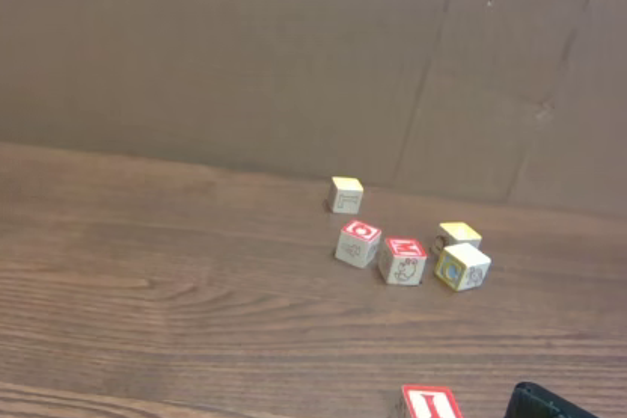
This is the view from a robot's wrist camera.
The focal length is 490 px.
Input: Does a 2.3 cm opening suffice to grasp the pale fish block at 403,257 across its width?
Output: No
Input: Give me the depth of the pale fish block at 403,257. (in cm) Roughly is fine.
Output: Its depth is about 42 cm.
